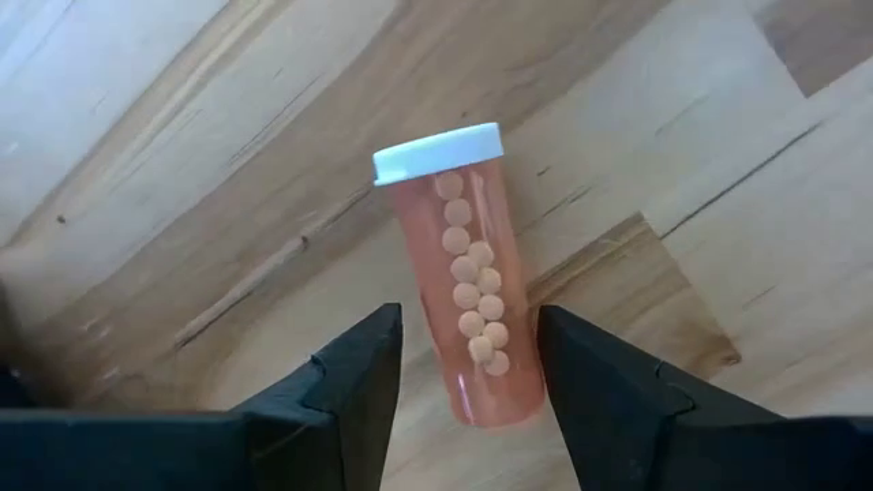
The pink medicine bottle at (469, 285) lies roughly 2 cm from the fingertips.
